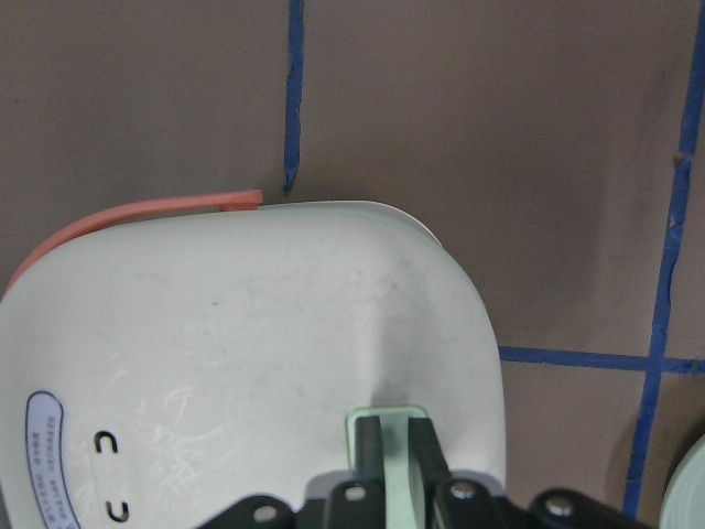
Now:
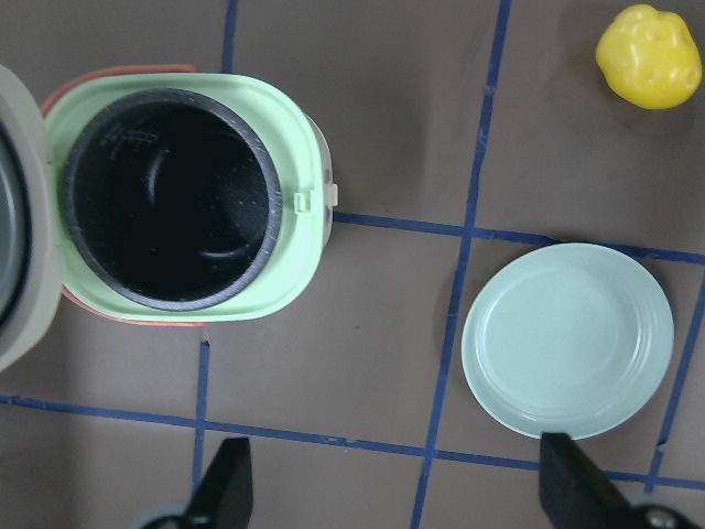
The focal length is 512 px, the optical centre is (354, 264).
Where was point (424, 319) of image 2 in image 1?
[591, 487]
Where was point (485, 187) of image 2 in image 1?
[680, 300]
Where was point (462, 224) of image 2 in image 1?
[646, 353]
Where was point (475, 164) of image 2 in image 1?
[664, 268]
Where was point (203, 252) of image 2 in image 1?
hidden
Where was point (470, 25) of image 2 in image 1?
[653, 68]
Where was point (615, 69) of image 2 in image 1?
out of view
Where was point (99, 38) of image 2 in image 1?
[117, 125]
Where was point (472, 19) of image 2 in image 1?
[654, 59]
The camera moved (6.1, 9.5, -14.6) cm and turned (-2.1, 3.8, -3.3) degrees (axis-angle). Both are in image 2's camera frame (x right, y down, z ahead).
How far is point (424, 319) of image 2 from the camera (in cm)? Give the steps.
In image 1: (591, 487)
Lens distortion: small
Without the rotation = (591, 487) rotated by (2.1, -3.8, 3.3) degrees = (536, 471)
Shift in y = 471 − 319 = 152 px
Pixels from centre = 471 − 264 = 207 px
Depth = (focal length × move down − pixels from centre × move ahead) ÷ shift = (512 × 9.5 − 207 × (-14.6)) ÷ 152 = (4864 − (-3022.2)) ÷ 152 = 7886.2 ÷ 152 = 51.9 cm
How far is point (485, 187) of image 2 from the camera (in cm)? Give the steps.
In image 1: (680, 300)
Lens distortion: small
Without the rotation = (680, 300) rotated by (2.1, -3.8, 3.3) degrees = (631, 297)
Shift in x = 631 − 485 = 146 px
Pixels from centre = 631 − 354 = 277 px
Depth = (focal length × move right − pixels from centre × move ahead) ÷ shift = (512 × 6.1 − 277 × (-14.6)) ÷ 146 = (3123.2 − (-4044.2)) ÷ 146 = 7167.4 ÷ 146 = 49.1 cm
